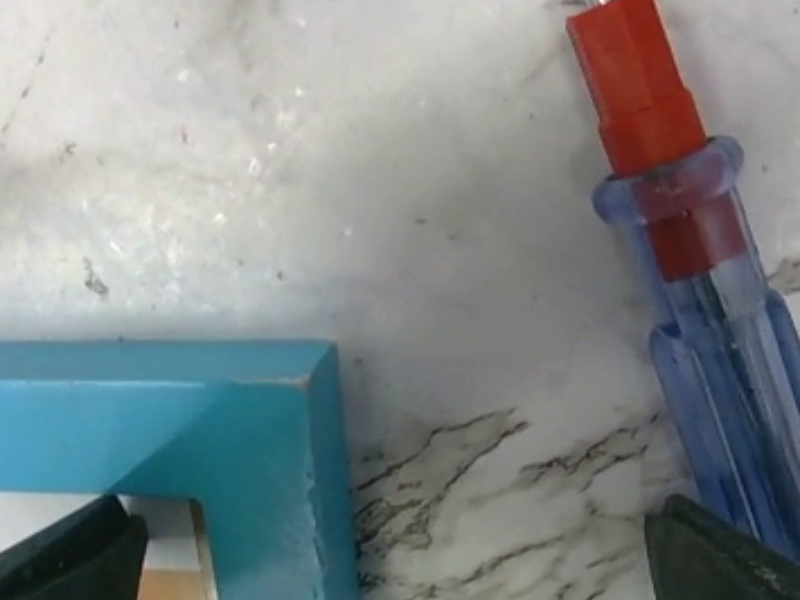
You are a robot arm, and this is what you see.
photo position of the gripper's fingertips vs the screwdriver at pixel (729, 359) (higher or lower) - Lower.
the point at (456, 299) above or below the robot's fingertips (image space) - Above.
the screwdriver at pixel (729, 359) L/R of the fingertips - Right.
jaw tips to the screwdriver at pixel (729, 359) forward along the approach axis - 0.010m.
